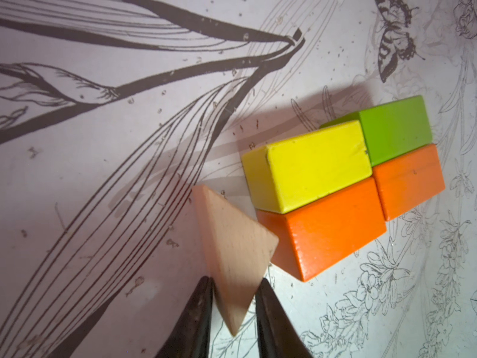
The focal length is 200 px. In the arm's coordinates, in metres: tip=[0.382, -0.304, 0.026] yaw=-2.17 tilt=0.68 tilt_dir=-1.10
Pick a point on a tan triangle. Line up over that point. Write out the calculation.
Tan triangle: pixel (232, 247)
Going straight down, the gripper lands at: (236, 289)
Offset right in the picture ≈ -0.008 m
Offset up in the picture ≈ 0.022 m
Picture right, in the arm's axes = (cos(yaw), sin(yaw)) = (cos(-2.17), sin(-2.17)) = (-0.564, -0.826)
Picture up, in the arm's axes = (-sin(yaw), cos(yaw)) = (0.826, -0.564)
Move = offset right × picture right + offset up × picture up = -0.008 × (-0.564, -0.826) + 0.022 × (0.826, -0.564) = (0.023, -0.006) m
Target = tip + move = (0.382, -0.304) + (0.023, -0.006) = (0.405, -0.310) m
Distance to move = √(0.023² + (-0.006)²) = 0.024 m
Lined up to begin with (within 0.02 m)? 0.024 ≥ 0.02, so no
